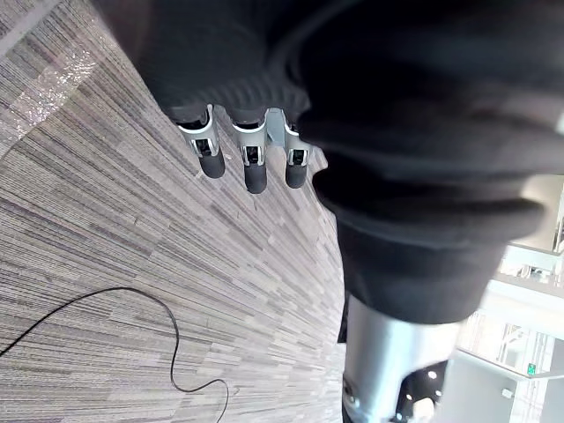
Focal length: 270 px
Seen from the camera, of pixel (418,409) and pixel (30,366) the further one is pixel (30,366).
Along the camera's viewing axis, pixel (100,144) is 560 mm out.
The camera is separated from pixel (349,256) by 75 mm.
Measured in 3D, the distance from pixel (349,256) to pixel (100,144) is 659 mm.
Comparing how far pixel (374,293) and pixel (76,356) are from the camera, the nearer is pixel (374,293).
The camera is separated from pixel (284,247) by 1260 mm.
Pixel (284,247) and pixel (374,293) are 1195 mm apart.
